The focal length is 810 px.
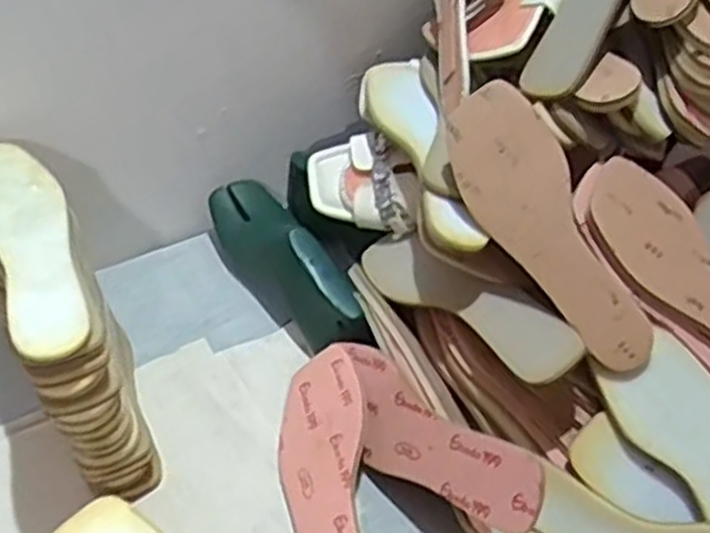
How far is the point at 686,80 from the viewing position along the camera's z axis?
0.623 metres

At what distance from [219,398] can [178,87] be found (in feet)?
0.918

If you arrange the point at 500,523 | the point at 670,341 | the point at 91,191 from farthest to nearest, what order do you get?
1. the point at 91,191
2. the point at 670,341
3. the point at 500,523

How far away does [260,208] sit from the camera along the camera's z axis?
83.4cm

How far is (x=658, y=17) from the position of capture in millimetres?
608

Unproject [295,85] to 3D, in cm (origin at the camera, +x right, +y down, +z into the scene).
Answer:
(-5.9, -18.1, 81.0)

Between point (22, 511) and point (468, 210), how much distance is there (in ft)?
1.405

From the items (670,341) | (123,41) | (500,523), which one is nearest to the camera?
(500,523)

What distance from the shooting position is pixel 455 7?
678 millimetres

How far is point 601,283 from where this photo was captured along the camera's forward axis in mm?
617

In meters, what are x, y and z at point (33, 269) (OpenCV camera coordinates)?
(-0.229, 0.002, 0.583)

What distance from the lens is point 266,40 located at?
751 mm

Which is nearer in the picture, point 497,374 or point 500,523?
point 500,523

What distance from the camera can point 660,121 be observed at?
0.625m

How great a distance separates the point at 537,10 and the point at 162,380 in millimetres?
456

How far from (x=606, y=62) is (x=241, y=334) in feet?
1.345

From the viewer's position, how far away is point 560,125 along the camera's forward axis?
638mm

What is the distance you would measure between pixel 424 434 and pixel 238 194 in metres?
0.343

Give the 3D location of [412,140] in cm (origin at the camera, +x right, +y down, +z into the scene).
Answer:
(5.0, -10.8, 69.4)

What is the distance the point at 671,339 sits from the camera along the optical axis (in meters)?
0.618

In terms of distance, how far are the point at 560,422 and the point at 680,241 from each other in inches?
6.85

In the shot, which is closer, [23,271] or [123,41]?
[23,271]

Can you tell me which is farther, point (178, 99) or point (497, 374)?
point (178, 99)
